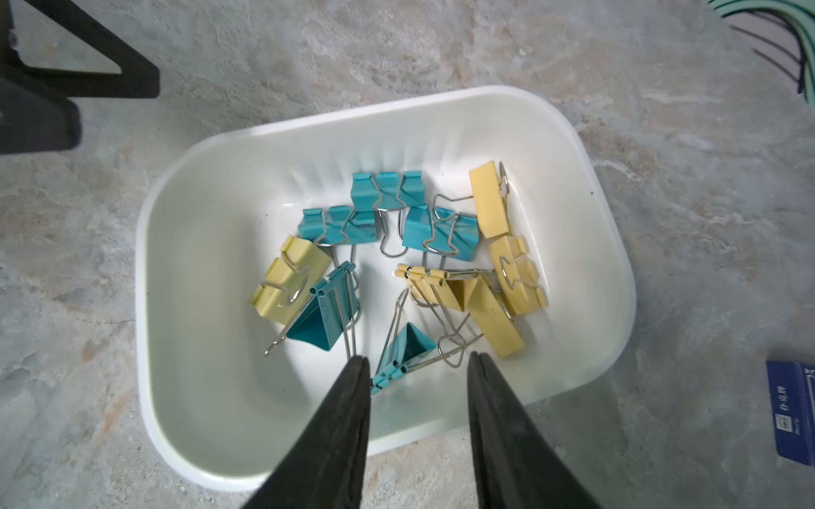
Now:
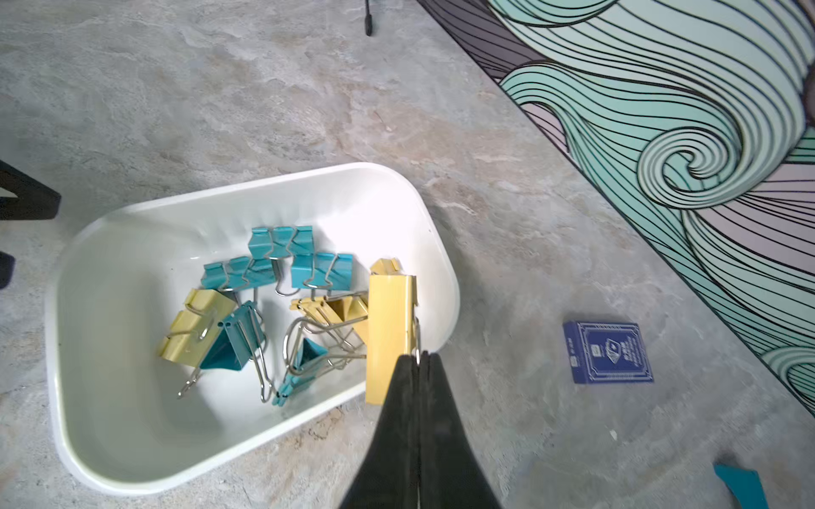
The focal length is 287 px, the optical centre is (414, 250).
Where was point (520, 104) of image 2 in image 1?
[726, 16]
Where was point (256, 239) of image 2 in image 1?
[358, 186]
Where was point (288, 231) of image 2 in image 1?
[393, 178]
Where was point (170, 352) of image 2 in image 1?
[262, 305]
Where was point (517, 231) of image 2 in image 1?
[703, 211]
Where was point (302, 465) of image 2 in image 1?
[389, 467]
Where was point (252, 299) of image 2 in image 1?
[350, 260]
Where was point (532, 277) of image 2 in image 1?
[721, 282]
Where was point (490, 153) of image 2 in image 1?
[669, 90]
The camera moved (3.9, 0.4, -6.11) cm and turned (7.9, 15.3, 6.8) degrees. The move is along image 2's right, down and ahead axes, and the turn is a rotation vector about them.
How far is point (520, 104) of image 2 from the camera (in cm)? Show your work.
Same point in image 1: (726, 16)
Lens distortion: small, but non-square pixels can throw off triangulation
Depth: about 46.2 cm
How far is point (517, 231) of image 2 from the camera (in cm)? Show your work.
Same point in image 1: (703, 211)
Lens distortion: small
Corrected for the turn = (703, 211) rotated by (-7.9, -15.3, -6.8) degrees = (574, 231)
Parallax in x = 574 - 517 = 57 px
Pixels from centre = 574 - 414 = 160 px
Depth = (focal length * move right - pixels from centre * move ahead) / parallax = (287 * 3.9 - 160 * (-6.11)) / 57 = (1119.3 - (-977.6)) / 57 = 2096.9 / 57 = 36.8 cm
